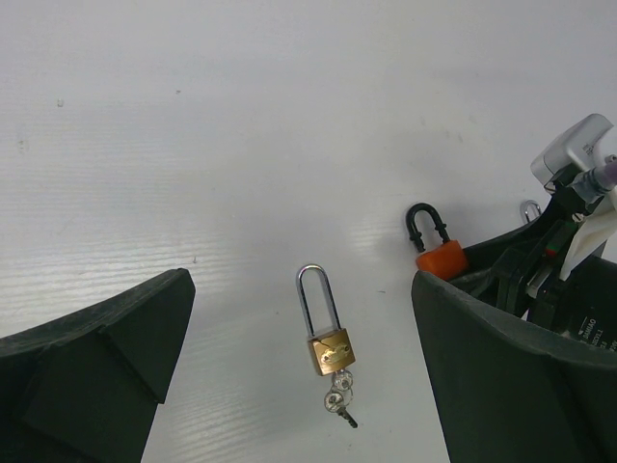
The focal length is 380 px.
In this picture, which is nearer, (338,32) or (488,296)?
(488,296)

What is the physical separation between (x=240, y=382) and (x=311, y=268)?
0.097 metres

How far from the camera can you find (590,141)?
17.9 centimetres

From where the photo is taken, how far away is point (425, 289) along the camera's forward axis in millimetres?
133

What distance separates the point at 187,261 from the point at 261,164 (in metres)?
0.093

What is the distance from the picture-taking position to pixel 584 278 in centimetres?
22.1

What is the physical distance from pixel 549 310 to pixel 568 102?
14.30 inches

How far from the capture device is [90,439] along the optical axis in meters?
0.085

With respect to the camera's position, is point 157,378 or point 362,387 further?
point 362,387

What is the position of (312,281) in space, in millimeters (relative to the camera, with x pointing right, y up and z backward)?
(0, -35, -292)

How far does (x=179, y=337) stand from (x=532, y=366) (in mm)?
114

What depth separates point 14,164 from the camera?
23.1cm

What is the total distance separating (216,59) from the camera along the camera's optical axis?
293 mm

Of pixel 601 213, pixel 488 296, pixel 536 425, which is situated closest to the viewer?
pixel 536 425

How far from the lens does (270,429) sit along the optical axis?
0.262 m

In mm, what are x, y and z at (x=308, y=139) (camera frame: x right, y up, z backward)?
(-3, 79, -311)

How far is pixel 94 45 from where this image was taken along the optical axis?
0.260 metres
